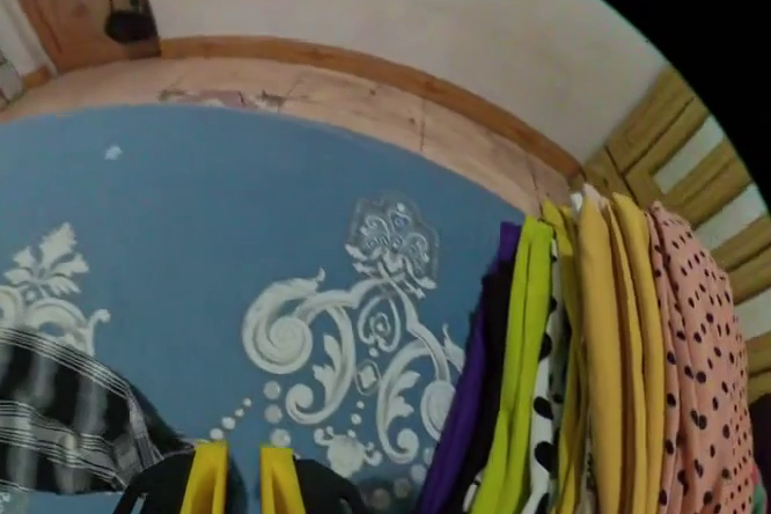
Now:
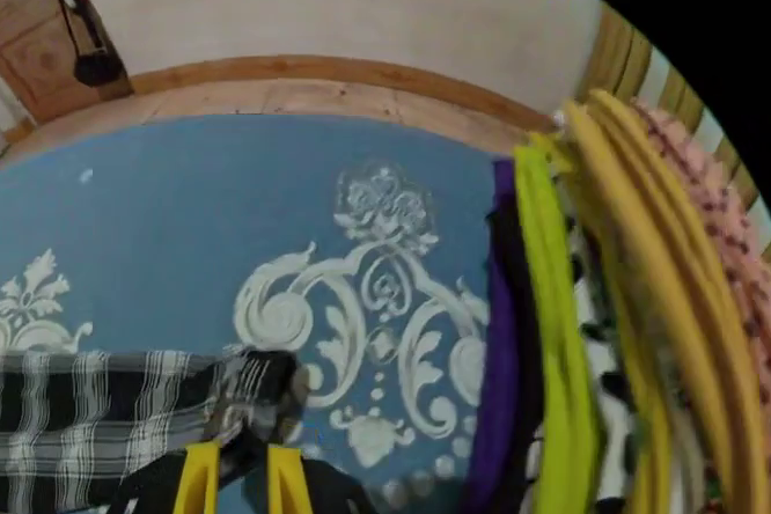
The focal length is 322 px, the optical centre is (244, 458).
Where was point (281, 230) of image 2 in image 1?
[296, 253]
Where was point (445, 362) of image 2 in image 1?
[417, 400]
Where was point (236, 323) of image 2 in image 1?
[244, 339]
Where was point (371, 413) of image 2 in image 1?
[348, 434]
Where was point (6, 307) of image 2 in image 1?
[18, 277]
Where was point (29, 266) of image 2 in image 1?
[45, 239]
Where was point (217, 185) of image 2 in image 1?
[242, 193]
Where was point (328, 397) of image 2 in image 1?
[314, 416]
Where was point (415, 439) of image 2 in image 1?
[381, 461]
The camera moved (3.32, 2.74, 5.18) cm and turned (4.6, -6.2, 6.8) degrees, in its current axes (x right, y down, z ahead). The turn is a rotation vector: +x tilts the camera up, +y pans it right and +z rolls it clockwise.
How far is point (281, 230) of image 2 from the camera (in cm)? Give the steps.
In image 1: (296, 253)
Lens distortion: too large to triangulate
Depth by eye: about 32.8 cm
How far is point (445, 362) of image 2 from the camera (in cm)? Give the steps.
In image 1: (417, 400)
Lens distortion: too large to triangulate
Depth by eye: about 28.4 cm
